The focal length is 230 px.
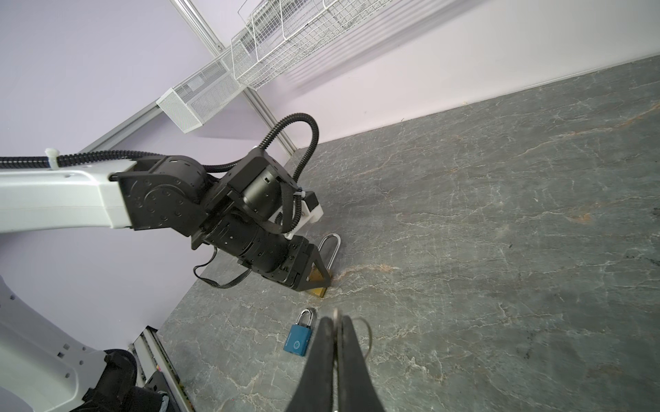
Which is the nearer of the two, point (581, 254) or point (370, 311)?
point (581, 254)

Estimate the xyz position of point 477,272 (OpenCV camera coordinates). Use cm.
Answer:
(17.9, 8.6, 28.8)

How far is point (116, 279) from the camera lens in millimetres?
599

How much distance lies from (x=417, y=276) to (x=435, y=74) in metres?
0.45

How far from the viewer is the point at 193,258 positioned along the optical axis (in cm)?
72.5

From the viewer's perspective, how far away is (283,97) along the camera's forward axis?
2.753ft

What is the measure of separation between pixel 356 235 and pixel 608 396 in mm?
325

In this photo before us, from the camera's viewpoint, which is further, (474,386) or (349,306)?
(349,306)

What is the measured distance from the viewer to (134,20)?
2.113 feet

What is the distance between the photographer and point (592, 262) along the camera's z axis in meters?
0.24

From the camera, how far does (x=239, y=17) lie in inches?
26.58

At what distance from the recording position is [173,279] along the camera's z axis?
68.4 cm

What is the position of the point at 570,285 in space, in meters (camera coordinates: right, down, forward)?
(0.239, 0.083, 0.234)

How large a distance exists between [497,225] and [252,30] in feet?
2.43

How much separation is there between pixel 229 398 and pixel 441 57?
0.73m

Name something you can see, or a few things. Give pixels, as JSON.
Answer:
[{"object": "key", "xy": [336, 313]}, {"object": "wire ring", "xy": [370, 335]}]

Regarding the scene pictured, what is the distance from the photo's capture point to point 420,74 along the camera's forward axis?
56.3 cm

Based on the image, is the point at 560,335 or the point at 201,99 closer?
the point at 560,335
